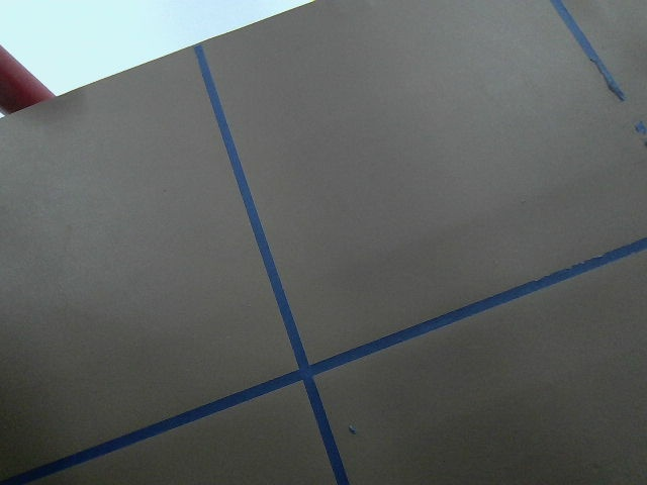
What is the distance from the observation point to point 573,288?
439mm

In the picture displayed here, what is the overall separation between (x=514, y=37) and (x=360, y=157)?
0.730 ft

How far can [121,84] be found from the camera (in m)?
0.55

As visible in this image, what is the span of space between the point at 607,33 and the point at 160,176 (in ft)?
1.69

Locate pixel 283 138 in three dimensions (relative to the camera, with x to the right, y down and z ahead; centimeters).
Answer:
(-4.4, -11.6, 51.2)

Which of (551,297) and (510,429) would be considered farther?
(551,297)

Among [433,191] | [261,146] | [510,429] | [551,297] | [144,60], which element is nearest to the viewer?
[510,429]

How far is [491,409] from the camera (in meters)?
0.42

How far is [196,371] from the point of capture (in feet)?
1.48

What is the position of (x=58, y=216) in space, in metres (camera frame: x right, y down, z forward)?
(-0.289, -0.031, 0.510)

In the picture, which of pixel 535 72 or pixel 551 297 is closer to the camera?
pixel 551 297

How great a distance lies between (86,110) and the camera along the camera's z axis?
0.55m

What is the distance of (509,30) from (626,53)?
126 millimetres

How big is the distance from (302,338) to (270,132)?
0.23 metres

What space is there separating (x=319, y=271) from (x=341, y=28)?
0.29 m

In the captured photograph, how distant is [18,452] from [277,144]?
39.4cm

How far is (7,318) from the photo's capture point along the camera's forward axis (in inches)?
18.97

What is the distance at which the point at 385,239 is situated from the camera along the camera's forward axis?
0.47m

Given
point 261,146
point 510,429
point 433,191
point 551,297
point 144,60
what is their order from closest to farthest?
1. point 510,429
2. point 551,297
3. point 433,191
4. point 261,146
5. point 144,60

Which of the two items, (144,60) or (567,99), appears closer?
(567,99)

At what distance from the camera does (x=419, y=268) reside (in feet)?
1.50

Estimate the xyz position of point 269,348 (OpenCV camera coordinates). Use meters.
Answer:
(-0.052, 0.098, 0.450)

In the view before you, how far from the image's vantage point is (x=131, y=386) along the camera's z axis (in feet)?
1.48
